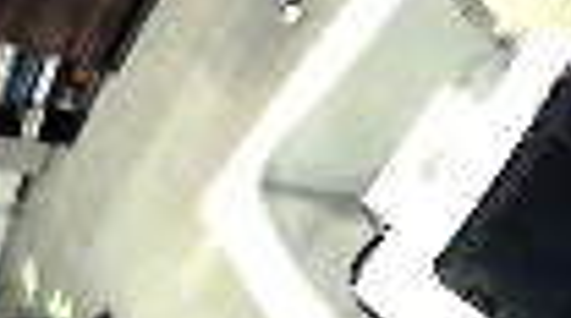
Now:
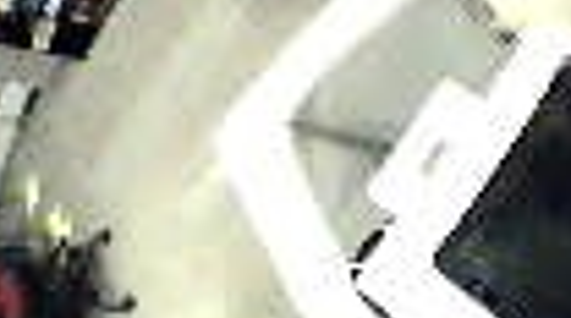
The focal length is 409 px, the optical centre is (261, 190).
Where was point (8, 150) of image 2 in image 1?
[3, 238]
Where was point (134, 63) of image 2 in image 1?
[121, 145]
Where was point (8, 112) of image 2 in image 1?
[2, 200]
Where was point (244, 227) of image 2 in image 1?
[241, 294]
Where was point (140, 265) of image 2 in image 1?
out of view
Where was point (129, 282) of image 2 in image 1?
out of view
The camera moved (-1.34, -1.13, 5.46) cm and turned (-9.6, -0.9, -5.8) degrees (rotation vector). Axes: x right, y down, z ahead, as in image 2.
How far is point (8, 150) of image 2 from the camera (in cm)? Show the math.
Match in image 1: (3, 238)
Lens distortion: too large to triangulate
Depth by eye ~ 320.1 cm
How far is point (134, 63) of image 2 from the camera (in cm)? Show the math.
Match in image 1: (121, 145)
Lens distortion: too large to triangulate
Depth by eye ~ 201.7 cm
